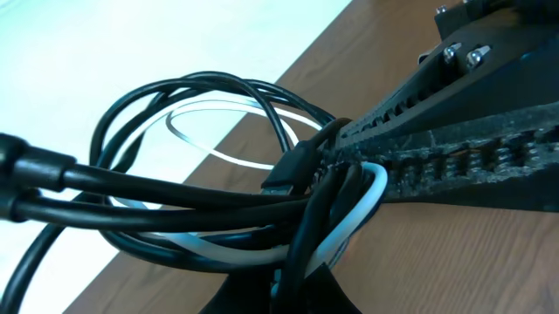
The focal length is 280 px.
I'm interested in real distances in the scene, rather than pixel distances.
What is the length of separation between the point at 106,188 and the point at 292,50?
2.164 ft

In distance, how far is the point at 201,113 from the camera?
21.57 inches

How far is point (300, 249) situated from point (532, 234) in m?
0.356

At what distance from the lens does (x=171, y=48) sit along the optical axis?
1.539 feet

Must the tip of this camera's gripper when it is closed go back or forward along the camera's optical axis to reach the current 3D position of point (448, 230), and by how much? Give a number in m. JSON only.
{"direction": "forward", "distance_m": 0.239}

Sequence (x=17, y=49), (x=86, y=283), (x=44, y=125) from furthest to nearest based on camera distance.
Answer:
(x=86, y=283) > (x=44, y=125) > (x=17, y=49)

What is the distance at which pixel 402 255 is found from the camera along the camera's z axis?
0.337 meters

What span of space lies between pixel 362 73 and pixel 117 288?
1.929ft

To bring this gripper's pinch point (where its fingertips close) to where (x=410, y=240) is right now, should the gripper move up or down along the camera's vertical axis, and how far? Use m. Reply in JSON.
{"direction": "down", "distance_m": 0.067}

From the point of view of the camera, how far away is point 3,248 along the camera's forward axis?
395mm

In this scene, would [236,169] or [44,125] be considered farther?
[236,169]

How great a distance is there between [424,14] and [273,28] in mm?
330

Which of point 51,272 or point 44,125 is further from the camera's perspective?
point 51,272

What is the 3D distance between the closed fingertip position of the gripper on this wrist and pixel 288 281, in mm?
25

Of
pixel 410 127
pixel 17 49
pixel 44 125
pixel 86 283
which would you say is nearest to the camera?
pixel 410 127

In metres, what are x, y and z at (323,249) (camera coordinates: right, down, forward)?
(0.011, 0.025, 0.076)

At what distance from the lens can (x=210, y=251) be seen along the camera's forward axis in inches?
2.92

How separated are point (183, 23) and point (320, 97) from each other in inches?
11.06

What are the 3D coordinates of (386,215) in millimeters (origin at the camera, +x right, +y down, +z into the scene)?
(138, 76, 374)

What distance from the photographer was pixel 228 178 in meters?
0.526

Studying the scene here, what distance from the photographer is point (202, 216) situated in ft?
0.231

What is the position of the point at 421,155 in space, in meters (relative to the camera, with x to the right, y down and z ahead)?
(0.041, -0.001, 0.083)

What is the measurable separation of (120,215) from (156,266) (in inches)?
18.25

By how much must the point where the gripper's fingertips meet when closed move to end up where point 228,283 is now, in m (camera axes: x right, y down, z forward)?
(-0.012, -0.003, -0.027)

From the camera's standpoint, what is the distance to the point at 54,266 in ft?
1.471

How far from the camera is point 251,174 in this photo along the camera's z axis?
511 millimetres

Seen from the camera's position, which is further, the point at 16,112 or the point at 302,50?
the point at 302,50
